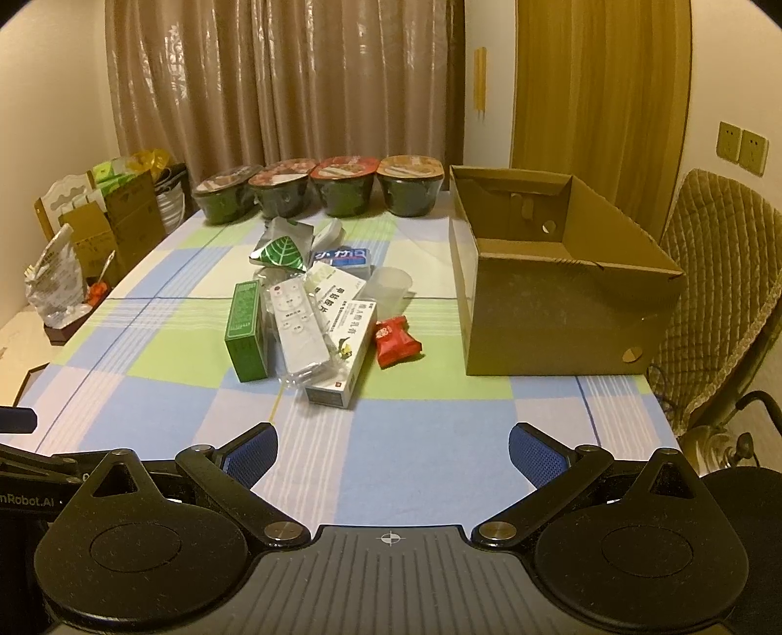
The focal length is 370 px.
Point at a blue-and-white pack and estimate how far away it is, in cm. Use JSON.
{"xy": [345, 257], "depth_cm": 49.9}
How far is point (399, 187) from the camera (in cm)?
63.3
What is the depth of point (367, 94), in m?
1.352
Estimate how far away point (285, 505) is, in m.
0.252
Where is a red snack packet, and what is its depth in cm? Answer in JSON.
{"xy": [395, 340], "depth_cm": 37.4}
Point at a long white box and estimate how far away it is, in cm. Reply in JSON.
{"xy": [347, 362], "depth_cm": 33.5}
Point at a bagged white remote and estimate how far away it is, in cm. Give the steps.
Position in the image: (297, 325)
Opposite edges: (278, 337), (317, 323)
Size in the image = √((317 − 278)² + (337 − 323)²) = 41 px
Physical size ≈ 4.0 cm
Distance = focal length × physical size ÷ size in the image = 370 × 4.0 ÷ 41 = 36.1 cm
